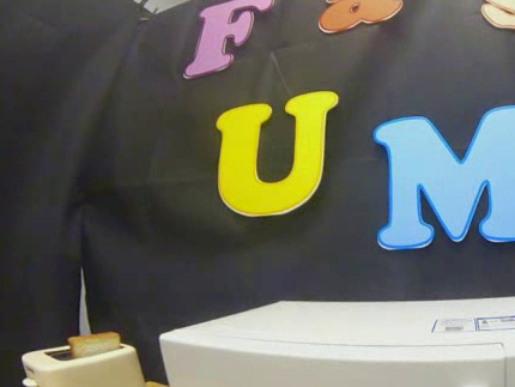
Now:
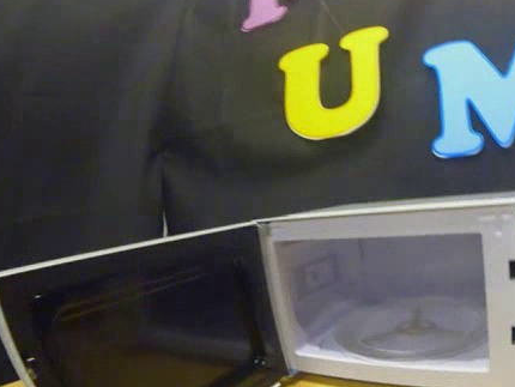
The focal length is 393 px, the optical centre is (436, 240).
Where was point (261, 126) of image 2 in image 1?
[191, 192]
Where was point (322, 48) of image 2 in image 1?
[265, 110]
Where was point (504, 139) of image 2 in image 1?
[457, 233]
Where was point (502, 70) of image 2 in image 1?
[459, 154]
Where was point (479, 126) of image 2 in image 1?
[430, 216]
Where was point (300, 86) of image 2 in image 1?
[236, 151]
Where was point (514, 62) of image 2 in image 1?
[473, 146]
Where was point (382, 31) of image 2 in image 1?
[333, 97]
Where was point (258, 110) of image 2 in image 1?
[189, 173]
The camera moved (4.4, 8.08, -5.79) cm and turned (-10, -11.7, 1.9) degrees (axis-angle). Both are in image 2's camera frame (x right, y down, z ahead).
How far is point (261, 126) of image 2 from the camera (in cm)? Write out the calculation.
In image 1: (191, 192)
Lens distortion: too large to triangulate
Depth ≈ 90.0 cm
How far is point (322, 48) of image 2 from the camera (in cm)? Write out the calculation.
In image 1: (265, 110)
Lens distortion: too large to triangulate
Depth ≈ 85.4 cm
